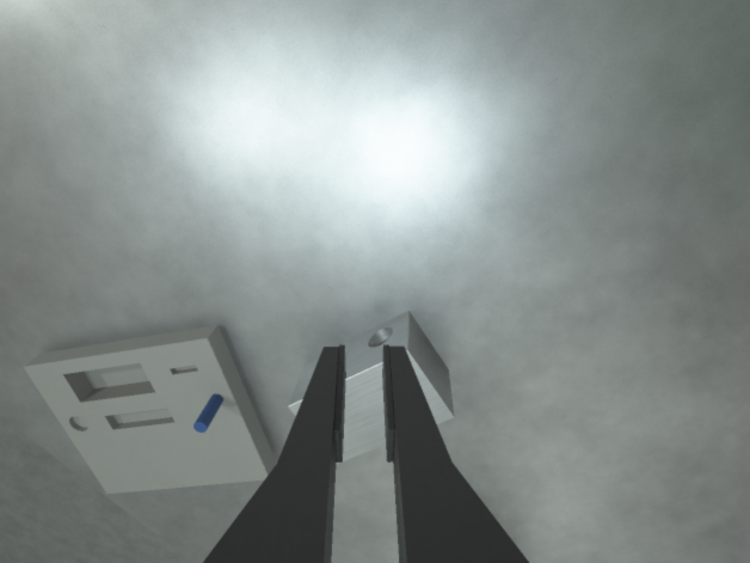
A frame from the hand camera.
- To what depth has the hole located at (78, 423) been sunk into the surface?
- 0.4 centimetres.
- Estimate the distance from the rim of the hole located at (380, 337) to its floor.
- 0.8 centimetres.
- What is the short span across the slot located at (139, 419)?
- 1.4 centimetres.
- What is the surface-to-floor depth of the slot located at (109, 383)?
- 1.7 centimetres.
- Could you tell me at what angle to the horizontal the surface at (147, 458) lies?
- 0°.
